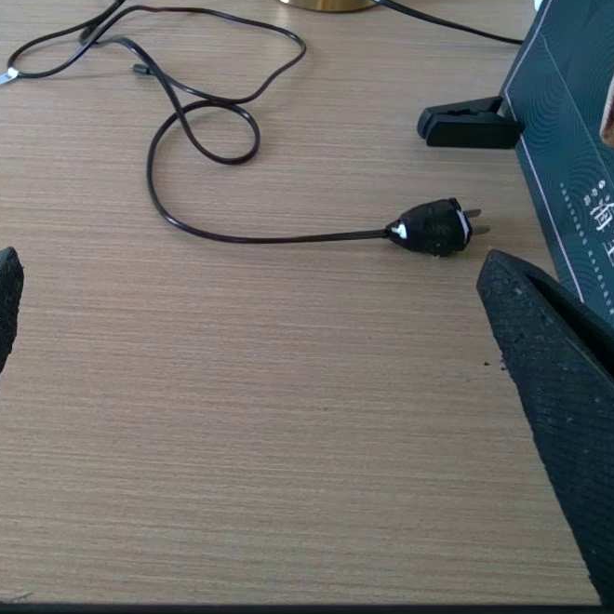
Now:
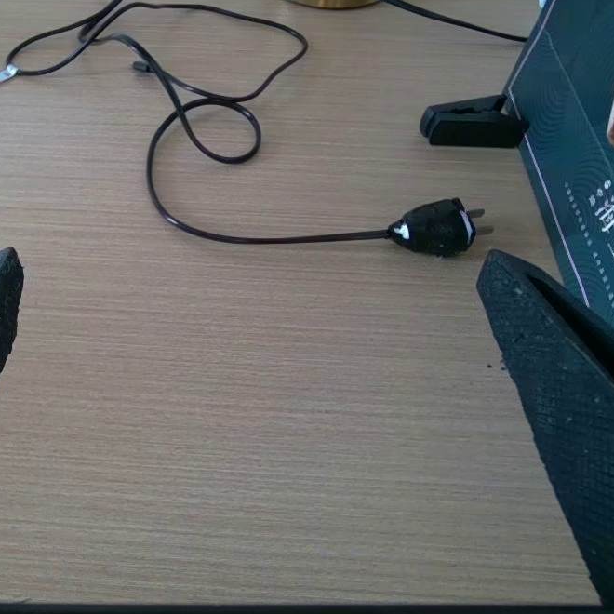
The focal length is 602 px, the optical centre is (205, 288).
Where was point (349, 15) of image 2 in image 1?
[347, 18]
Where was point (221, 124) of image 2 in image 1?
[220, 125]
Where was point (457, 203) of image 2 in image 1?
[453, 203]
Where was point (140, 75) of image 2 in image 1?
[140, 78]
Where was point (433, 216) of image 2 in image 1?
[430, 215]
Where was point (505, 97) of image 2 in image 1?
[501, 98]
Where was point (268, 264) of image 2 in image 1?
[267, 264]
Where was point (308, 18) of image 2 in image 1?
[306, 21]
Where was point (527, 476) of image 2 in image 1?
[523, 472]
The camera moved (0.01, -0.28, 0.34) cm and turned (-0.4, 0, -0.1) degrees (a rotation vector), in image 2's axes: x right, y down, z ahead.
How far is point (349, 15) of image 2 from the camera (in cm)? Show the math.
Match in image 1: (347, 18)
Lens distortion: small
With the camera's turn undone = (347, 18) rotated by (0.4, 0, 0.1) degrees = (348, 13)
Disparity in y = 13 - 15 = -2 px, too small to triangulate
Depth: about 48.7 cm
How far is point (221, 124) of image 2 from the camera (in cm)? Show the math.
Match in image 1: (220, 125)
Lens distortion: small
With the camera's turn undone = (220, 125) rotated by (0.4, 0, 0.1) degrees = (220, 121)
Disparity in y = 121 - 124 = -3 px, too small to triangulate
Depth: about 41.1 cm
